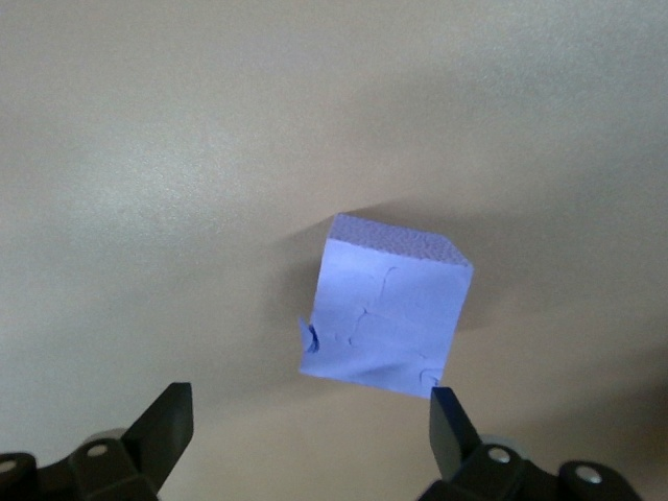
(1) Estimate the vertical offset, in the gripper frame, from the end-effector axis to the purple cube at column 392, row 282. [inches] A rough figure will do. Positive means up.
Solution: 2
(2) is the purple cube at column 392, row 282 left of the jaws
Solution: No
